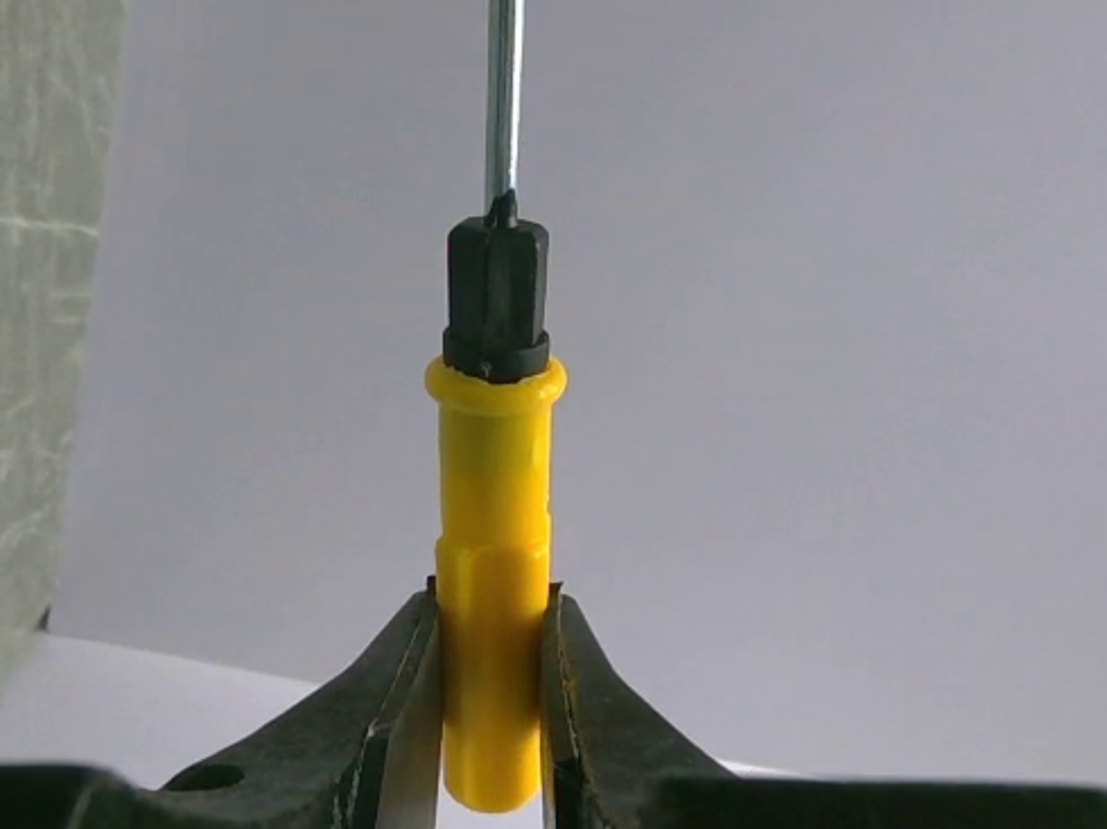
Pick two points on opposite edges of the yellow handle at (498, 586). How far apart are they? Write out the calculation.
Actual size ≈ 1.6 cm
Edge pixels: (437, 586), (547, 586)
Size in pixels = 547 - 437 = 110 px
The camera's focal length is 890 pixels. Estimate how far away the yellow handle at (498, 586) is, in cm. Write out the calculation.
Distance from the camera = focal length · actual size / size in pixels = 890 · 1.6 / 110 = 12.9 cm
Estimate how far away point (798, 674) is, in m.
0.84
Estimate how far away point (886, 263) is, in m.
0.66
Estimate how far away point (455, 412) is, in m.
0.12
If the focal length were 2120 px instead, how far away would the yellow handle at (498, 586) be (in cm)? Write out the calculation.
Distance from the camera = focal length · actual size / size in pixels = 2120 · 1.6 / 110 = 30.8 cm
